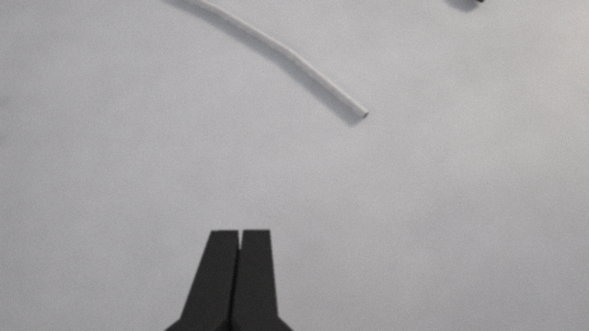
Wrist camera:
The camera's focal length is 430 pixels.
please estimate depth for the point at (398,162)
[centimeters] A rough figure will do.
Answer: ~17 cm
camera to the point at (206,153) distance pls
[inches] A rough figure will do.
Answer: ~7 in
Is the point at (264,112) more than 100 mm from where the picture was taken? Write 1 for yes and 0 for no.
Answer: 1
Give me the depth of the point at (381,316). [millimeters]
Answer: ~145 mm
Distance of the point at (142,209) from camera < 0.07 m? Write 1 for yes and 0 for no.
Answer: 0
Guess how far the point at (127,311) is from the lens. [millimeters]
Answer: ~143 mm
